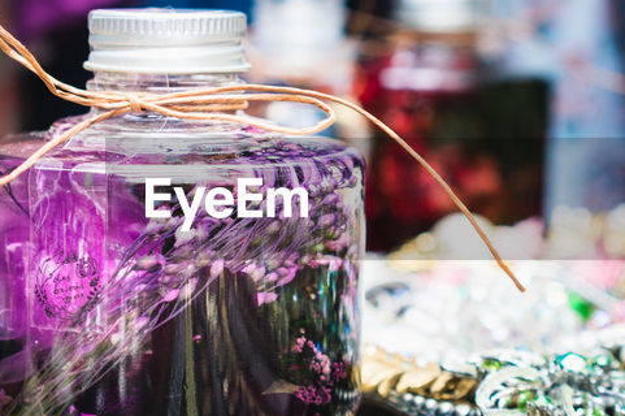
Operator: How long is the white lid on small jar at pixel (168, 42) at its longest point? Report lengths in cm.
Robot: 3.3
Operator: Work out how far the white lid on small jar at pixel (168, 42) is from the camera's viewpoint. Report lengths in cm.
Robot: 33.2
